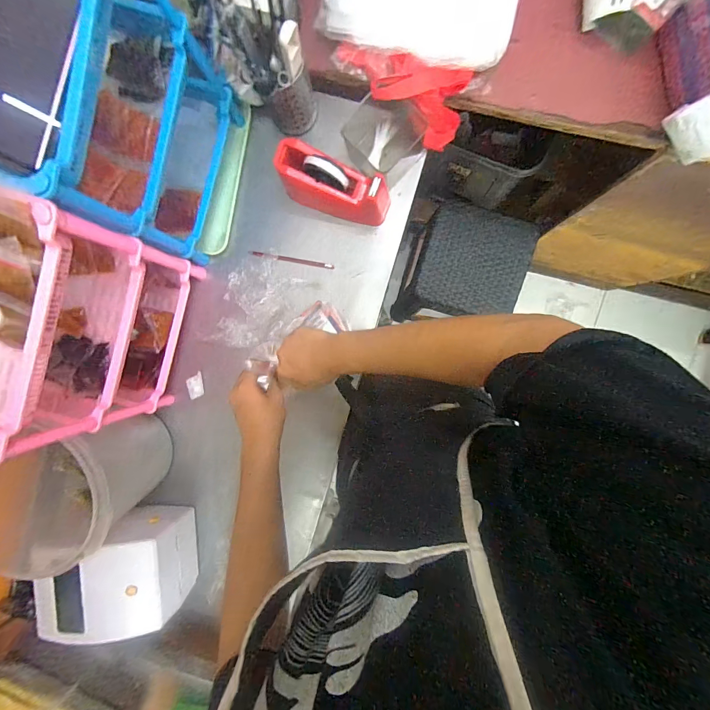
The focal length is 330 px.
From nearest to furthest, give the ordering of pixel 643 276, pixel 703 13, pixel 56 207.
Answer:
pixel 56 207 → pixel 703 13 → pixel 643 276

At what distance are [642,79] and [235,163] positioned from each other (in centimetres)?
73.1

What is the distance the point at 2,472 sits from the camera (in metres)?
0.607

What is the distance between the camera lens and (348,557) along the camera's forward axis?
19.0 centimetres

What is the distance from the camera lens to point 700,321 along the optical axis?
1229mm

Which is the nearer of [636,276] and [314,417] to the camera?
[314,417]

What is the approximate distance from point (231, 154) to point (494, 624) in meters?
0.768

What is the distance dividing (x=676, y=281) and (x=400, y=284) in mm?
905

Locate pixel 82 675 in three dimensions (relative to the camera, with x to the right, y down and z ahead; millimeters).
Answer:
(-547, 647, 652)

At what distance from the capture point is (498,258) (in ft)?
2.916

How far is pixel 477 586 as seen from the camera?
155mm

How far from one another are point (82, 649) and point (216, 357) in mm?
652

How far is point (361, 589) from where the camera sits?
0.742 feet

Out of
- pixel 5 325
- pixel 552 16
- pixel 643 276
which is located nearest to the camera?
pixel 5 325

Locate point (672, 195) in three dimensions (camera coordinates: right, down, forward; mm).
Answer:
(740, -367, 786)

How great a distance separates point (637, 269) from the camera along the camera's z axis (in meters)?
1.063

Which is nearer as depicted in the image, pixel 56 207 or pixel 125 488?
pixel 56 207

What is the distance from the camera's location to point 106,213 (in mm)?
440

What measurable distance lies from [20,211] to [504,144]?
1135mm

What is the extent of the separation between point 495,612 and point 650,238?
3.799 ft

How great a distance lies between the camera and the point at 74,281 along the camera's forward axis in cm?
54.7

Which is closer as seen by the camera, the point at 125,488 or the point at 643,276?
the point at 125,488

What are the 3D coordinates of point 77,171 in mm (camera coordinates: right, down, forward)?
(-320, -210, 400)
